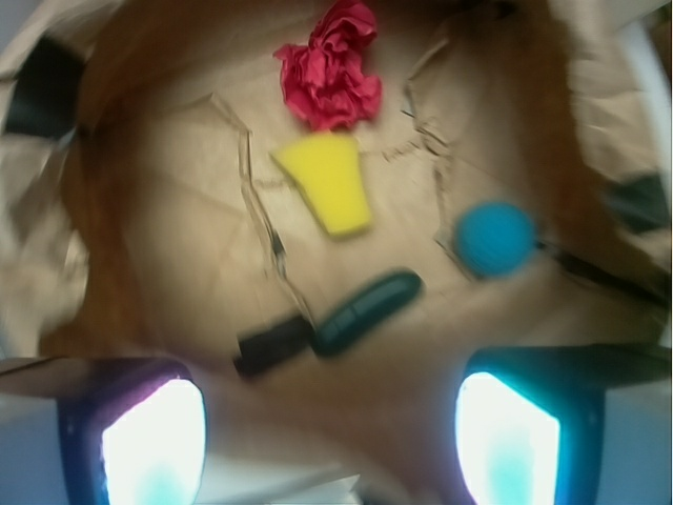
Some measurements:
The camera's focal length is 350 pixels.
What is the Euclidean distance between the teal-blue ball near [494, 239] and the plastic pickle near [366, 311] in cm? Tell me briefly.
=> Roughly 8.0 centimeters in a straight line.
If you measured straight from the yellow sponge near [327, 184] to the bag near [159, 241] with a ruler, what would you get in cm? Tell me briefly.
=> Best guess: 11.2 centimeters.
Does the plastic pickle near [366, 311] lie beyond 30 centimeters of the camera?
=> no
